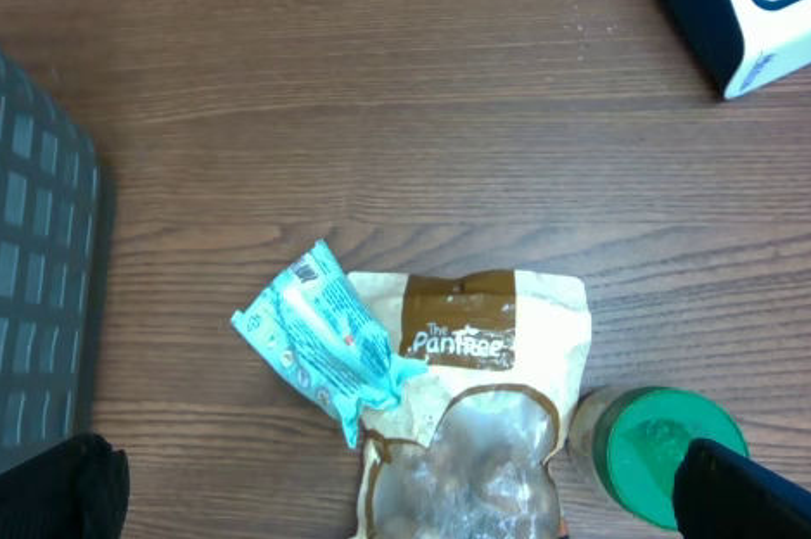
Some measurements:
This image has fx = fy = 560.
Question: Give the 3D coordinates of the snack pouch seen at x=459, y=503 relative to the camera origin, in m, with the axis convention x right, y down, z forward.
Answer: (0.041, 0.130, 0.313)

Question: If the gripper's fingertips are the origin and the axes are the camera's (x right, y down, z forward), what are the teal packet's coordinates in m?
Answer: (-0.045, 0.000, 0.239)

